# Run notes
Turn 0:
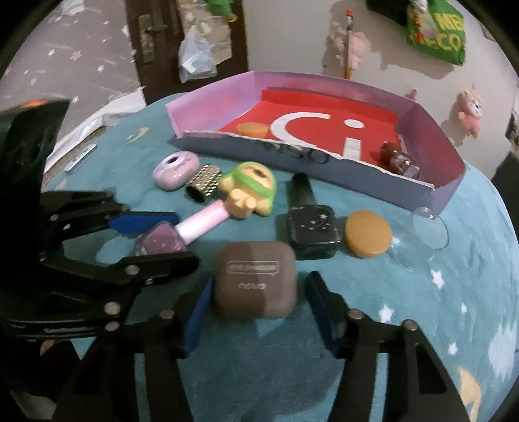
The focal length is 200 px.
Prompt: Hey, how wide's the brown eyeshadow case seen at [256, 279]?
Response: 4.6 cm.

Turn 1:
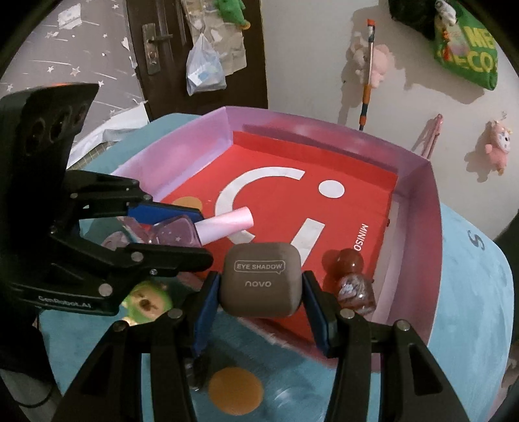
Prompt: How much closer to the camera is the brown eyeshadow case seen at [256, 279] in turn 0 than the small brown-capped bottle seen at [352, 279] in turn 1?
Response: 2.3 cm.

